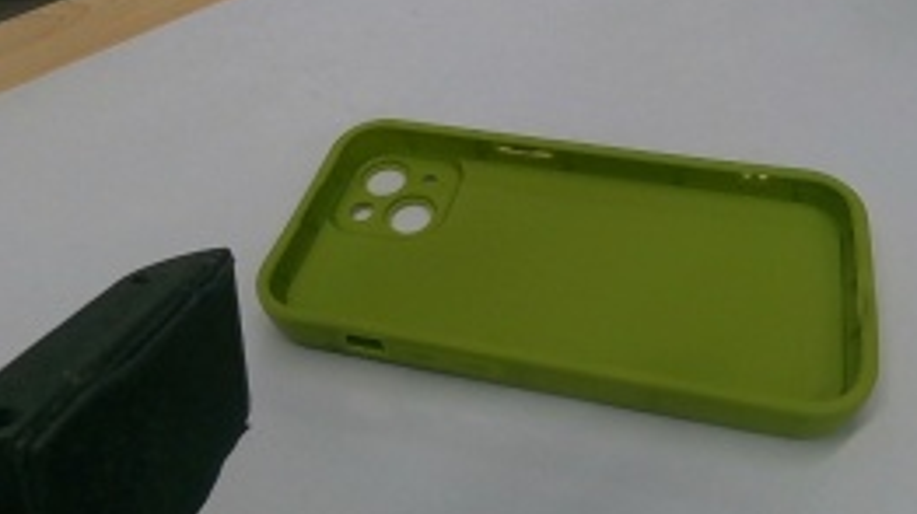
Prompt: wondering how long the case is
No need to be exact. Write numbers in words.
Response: One hundred fifty-five millimetres

